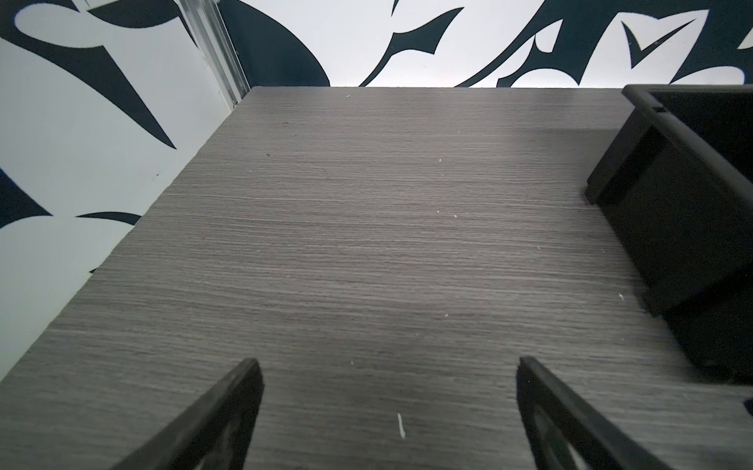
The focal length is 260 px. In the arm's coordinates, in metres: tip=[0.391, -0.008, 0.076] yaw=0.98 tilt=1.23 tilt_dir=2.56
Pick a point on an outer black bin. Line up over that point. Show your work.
Outer black bin: pixel (670, 187)
Where the gripper would land: (387, 412)
Error right in the image ≈ 0.183 m
Error up in the image ≈ 0.101 m
Image right, in the arm's axes = (cos(yaw), sin(yaw)) = (cos(0.98), sin(0.98)) = (0.557, 0.830)
Image up, in the arm's axes = (-sin(yaw), cos(yaw)) = (-0.830, 0.557)
Move = error right * image right + error up * image up = 0.183 * (0.557, 0.830) + 0.101 * (-0.830, 0.557) = (0.018, 0.208) m
New position = tip + move = (0.391, -0.008) + (0.018, 0.208) = (0.409, 0.200) m
Distance to move = sqrt(0.018^2 + 0.208^2) = 0.209 m
Lined up before the move (within 0.02 m)? 0.209 >= 0.02, so no
